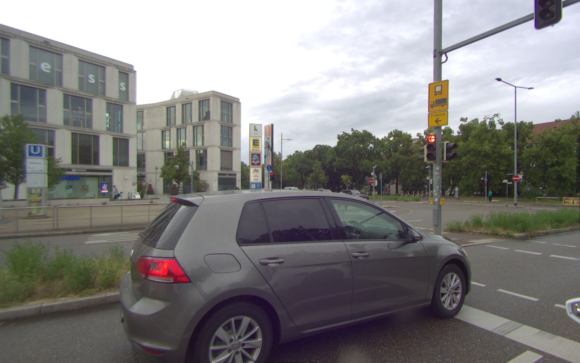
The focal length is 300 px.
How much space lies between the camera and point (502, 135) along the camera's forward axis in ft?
175

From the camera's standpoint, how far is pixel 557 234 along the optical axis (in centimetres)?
1028

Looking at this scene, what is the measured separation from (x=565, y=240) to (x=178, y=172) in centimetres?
2080

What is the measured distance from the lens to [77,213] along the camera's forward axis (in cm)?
1736

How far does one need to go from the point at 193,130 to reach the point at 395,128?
157ft

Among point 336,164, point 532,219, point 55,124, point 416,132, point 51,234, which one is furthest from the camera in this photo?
point 416,132

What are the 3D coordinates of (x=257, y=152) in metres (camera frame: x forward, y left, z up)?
(39.44, 4.63, 4.02)

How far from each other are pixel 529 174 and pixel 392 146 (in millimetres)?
28109

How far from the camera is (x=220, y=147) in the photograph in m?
50.1

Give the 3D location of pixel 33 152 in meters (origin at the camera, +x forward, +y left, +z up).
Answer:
(15.69, 13.63, 1.59)

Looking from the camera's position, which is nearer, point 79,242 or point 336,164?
point 79,242

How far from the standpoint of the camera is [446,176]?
200ft

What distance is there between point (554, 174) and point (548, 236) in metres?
45.1

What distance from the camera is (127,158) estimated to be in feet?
124

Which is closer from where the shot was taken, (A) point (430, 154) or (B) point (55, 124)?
(B) point (55, 124)

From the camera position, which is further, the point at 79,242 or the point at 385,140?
the point at 385,140

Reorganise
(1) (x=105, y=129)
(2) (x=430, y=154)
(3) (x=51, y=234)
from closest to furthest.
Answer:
(3) (x=51, y=234) → (1) (x=105, y=129) → (2) (x=430, y=154)

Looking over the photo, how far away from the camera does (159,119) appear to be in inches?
2148

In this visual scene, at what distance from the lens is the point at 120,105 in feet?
121

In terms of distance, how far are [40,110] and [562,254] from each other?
44608 mm

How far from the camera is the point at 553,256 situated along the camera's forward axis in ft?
21.8

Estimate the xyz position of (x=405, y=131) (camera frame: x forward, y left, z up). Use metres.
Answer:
(61.47, -23.50, 10.39)

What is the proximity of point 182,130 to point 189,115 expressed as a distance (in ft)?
9.32
